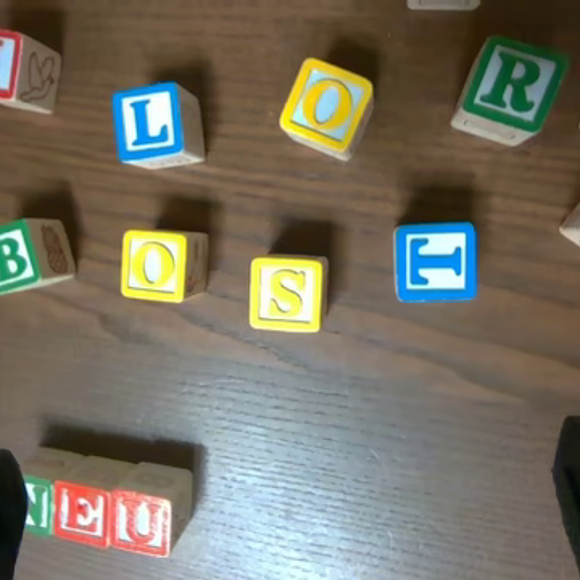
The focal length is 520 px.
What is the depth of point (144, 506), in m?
0.244
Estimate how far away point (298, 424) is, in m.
0.256
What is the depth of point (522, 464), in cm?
23.7
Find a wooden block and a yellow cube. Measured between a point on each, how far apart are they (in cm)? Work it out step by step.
Wooden block: at (10, 65), depth ≈ 23.3 cm
Yellow cube: at (289, 276), depth ≈ 21.7 cm
Offset across the image ≈ 15.7 cm
Depth offset = 23.3 - 21.7 = 1.6 cm
Total distance = √(offset across the image² + depth offset²) = √(15.7² + 1.6²) = 15.8 cm
